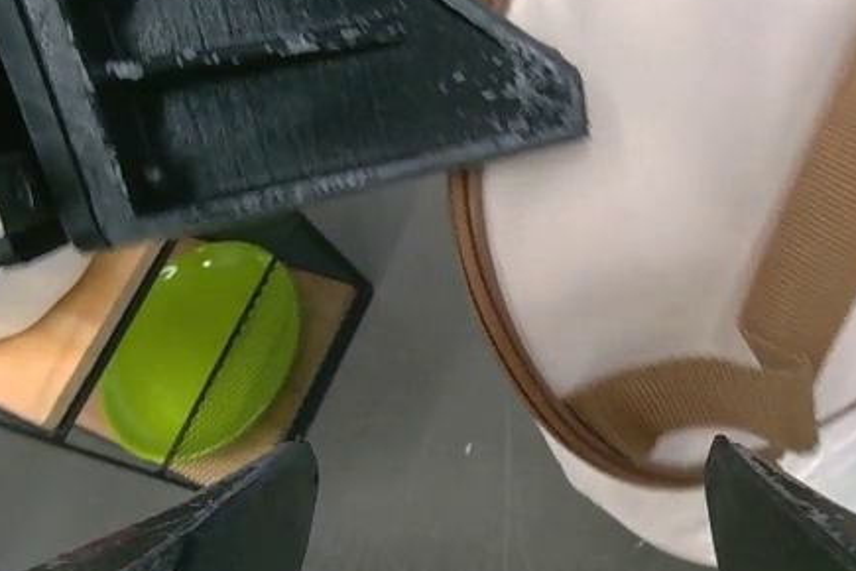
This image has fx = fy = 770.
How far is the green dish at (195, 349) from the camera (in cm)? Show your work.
Real size ≈ 14.7 cm
Opposite edges: (147, 459), (267, 253)
Size in pixels = √((267 - 147)² + (459 - 253)²) = 238 px
Distance = focal length · real size / size in pixels = 770 · 14.7 / 238 = 47.6 cm
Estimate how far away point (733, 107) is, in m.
0.160
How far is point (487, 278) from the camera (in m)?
0.157
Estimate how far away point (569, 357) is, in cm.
16.8
